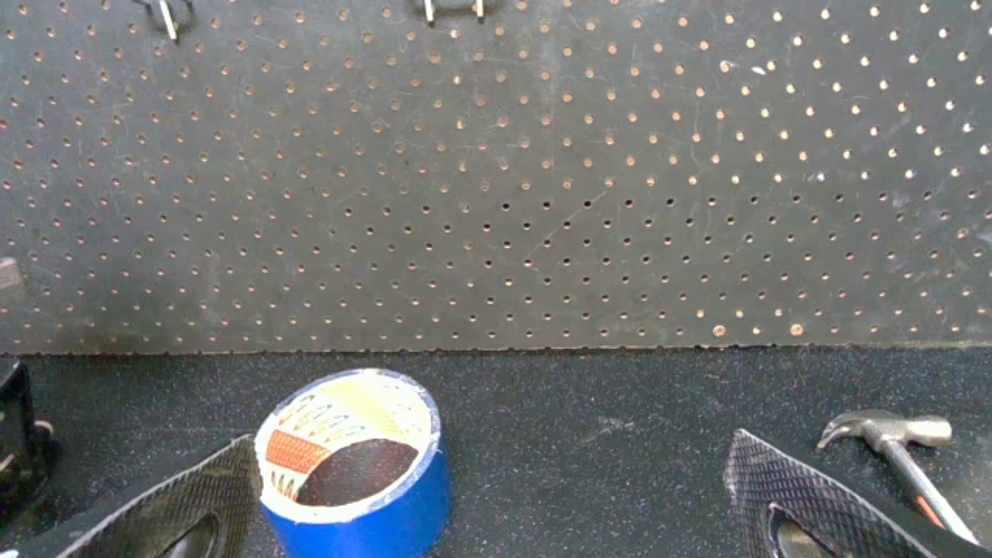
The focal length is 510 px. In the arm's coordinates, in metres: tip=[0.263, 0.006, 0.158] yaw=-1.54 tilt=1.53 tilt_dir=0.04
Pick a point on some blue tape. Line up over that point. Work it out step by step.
Blue tape: pixel (394, 529)
Spot straight below the gripper: below the image
Error right in the image ≈ -0.050 m
Error up in the image ≈ 0.061 m
Image right, in the arm's axes = (cos(yaw), sin(yaw)) = (cos(-1.54), sin(-1.54)) = (0.031, -1.000)
Image up, in the arm's axes = (-sin(yaw), cos(yaw)) = (1.000, 0.031)
Move = error right × image right + error up × image up = -0.050 × (0.031, -1.000) + 0.061 × (1.000, 0.031) = (0.059, 0.052) m
Goal = tip + move = (0.263, 0.006) + (0.059, 0.052) = (0.322, 0.058) m
Length of the move = √(0.059² + 0.052²) = 0.079 m
Lined up to begin with (within 0.02 m)? 0.079 ≥ 0.02, so no
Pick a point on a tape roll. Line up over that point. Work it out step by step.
Tape roll: pixel (349, 444)
Spot straight below the gripper: below the image
Error right in the image ≈ -0.095 m
Error up in the image ≈ 0.135 m
Image right, in the arm's axes = (cos(yaw), sin(yaw)) = (cos(-1.54), sin(-1.54)) = (0.031, -1.000)
Image up, in the arm's axes = (-sin(yaw), cos(yaw)) = (1.000, 0.031)
Move = error right × image right + error up × image up = -0.095 × (0.031, -1.000) + 0.135 × (1.000, 0.031) = (0.132, 0.099) m
Goal = tip + move = (0.263, 0.006) + (0.132, 0.099) = (0.395, 0.105) m
Length of the move = √(0.132² + 0.099²) = 0.165 m
Lined up to begin with (within 0.02 m)? 0.165 ≥ 0.02, so no
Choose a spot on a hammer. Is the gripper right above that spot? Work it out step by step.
Hammer: pixel (887, 431)
Spot straight below the gripper: below the image
Error right in the image ≈ 0.197 m
Error up in the image ≈ 0.122 m
Image right, in the arm's axes = (cos(yaw), sin(yaw)) = (cos(-1.54), sin(-1.54)) = (0.031, -1.000)
Image up, in the arm's axes = (-sin(yaw), cos(yaw)) = (1.000, 0.031)
Move = error right × image right + error up × image up = 0.197 × (0.031, -1.000) + 0.122 × (1.000, 0.031) = (0.128, -0.193) m
Goal = tip + move = (0.263, 0.006) + (0.128, -0.193) = (0.391, -0.187) m
Length of the move = √(0.128² + (-0.193)²) = 0.232 m
Lined up (within 0.02 m)? 0.232 ≥ 0.02, so no
